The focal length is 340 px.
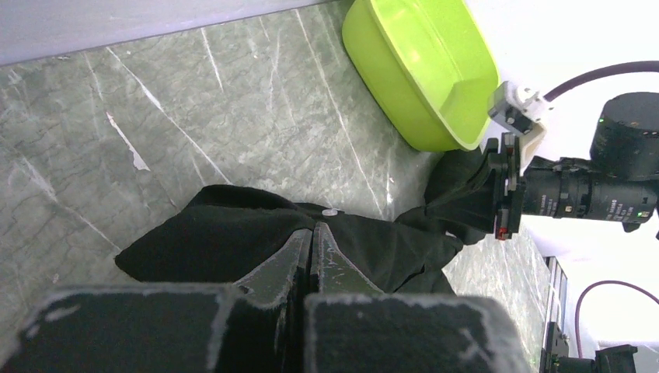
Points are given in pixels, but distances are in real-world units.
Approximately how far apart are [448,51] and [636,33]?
0.972 ft

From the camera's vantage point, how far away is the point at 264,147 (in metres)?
0.331

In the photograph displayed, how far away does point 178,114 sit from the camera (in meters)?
0.281

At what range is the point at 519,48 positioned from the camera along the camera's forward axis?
0.638m

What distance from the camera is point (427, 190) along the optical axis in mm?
503

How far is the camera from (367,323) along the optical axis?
0.032m

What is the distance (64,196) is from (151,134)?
0.247 ft

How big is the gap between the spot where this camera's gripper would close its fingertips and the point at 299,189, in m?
0.197

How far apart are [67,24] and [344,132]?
0.279m

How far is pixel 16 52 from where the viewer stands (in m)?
0.218

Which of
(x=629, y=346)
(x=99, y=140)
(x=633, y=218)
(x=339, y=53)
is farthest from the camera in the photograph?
(x=629, y=346)

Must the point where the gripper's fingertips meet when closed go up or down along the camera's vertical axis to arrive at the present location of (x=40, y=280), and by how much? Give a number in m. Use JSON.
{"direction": "down", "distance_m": 0.037}

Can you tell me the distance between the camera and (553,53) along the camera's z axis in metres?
0.613

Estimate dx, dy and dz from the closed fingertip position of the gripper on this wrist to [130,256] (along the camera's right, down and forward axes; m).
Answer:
(-0.126, 0.028, 0.073)

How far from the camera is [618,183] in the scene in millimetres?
301

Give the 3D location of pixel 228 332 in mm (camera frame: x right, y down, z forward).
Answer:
(-10, 15, 34)

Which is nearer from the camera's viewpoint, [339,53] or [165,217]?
[165,217]

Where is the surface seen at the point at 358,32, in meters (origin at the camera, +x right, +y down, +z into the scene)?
(0.039, -0.202, 0.432)

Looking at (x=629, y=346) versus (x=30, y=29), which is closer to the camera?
(x=30, y=29)

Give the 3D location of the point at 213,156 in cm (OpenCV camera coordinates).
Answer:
(-10.0, -2.8, 29.2)

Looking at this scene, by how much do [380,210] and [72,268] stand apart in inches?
12.28

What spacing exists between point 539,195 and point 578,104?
1.432ft

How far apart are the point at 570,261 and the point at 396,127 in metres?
0.628

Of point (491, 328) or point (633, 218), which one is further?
point (633, 218)

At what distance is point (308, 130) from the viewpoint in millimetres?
378

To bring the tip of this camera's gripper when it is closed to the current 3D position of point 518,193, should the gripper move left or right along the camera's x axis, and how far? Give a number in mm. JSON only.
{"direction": "right", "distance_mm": 192}

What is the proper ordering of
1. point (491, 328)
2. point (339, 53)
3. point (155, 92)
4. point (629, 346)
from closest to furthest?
point (491, 328)
point (155, 92)
point (339, 53)
point (629, 346)
